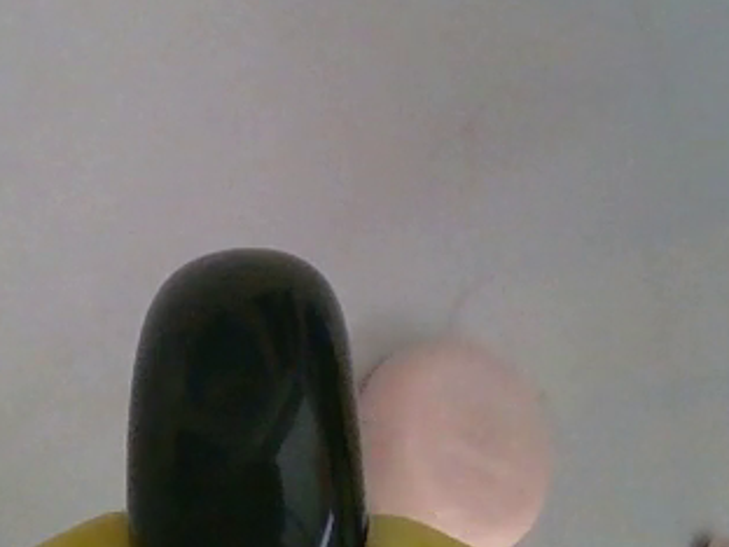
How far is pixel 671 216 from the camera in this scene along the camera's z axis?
0.318 metres

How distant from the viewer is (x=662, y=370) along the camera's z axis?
291 millimetres

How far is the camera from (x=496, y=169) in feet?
0.885

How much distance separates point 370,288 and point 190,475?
0.157 metres

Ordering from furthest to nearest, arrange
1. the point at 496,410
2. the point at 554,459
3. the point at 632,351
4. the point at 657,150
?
the point at 657,150 → the point at 632,351 → the point at 554,459 → the point at 496,410

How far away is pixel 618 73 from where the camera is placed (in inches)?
12.72

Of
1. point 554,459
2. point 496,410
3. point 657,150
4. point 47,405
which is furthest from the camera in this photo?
point 657,150

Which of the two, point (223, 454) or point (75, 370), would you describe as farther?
point (75, 370)

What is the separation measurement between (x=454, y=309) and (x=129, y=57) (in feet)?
0.342

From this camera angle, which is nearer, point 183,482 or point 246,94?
point 183,482

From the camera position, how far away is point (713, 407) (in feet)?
0.987

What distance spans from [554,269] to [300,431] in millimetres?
207

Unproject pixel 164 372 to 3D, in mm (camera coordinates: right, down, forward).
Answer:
(-17, 8, 77)

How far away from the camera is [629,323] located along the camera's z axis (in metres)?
0.288

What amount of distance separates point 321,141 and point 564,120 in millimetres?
99

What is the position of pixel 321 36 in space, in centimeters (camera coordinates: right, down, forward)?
(-1.2, -6.3, 24.2)

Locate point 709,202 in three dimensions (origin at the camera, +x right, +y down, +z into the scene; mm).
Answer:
(118, -25, 334)

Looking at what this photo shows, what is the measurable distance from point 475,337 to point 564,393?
1.32 inches

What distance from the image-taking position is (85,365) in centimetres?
17.7

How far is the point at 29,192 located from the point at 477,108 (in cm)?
14.1

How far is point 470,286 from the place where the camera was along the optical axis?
25.0cm

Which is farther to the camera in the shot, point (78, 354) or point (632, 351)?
point (632, 351)

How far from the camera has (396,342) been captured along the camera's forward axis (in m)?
0.228
